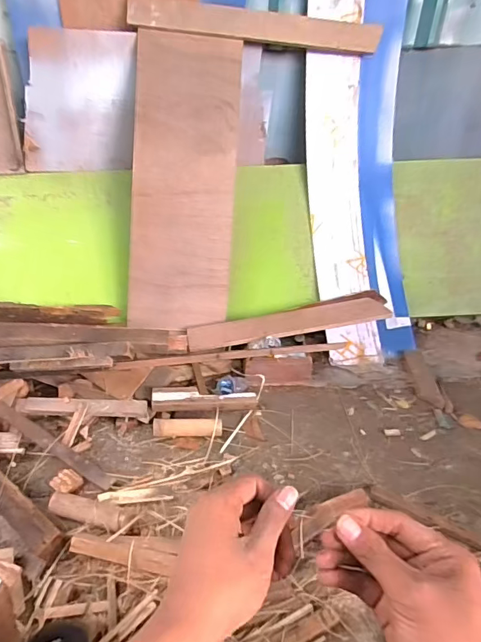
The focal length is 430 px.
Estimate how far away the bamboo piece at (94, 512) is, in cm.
97.8
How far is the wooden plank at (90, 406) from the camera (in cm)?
125.6
